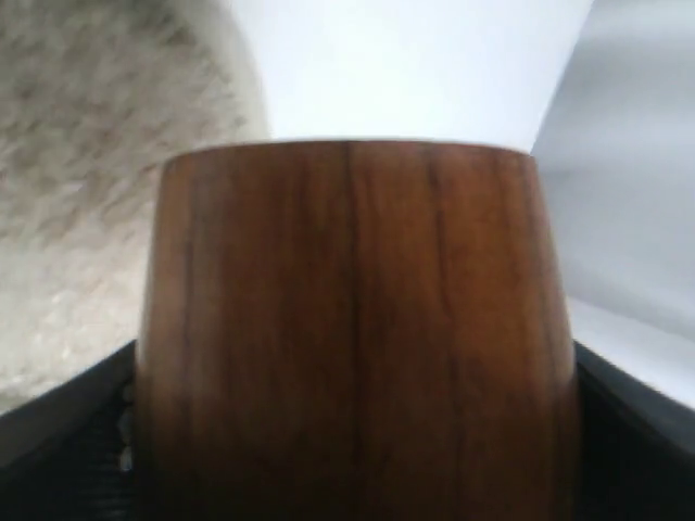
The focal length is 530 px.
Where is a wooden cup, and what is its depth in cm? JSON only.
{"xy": [355, 355], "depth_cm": 6.9}
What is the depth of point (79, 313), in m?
0.170
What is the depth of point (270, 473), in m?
0.069
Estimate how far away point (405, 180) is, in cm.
7.5
